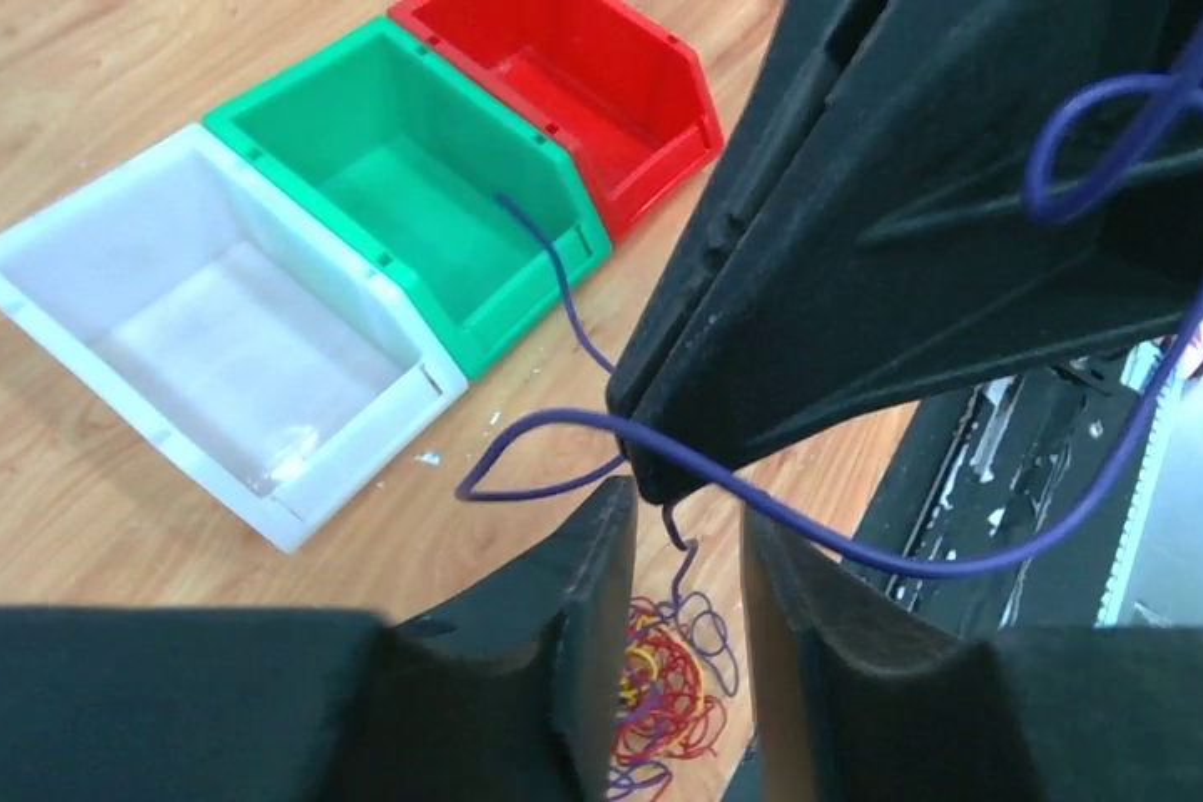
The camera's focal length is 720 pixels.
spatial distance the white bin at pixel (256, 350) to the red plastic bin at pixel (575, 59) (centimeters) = 28
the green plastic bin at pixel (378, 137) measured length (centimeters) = 18
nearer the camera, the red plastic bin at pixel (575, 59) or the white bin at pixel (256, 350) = white bin
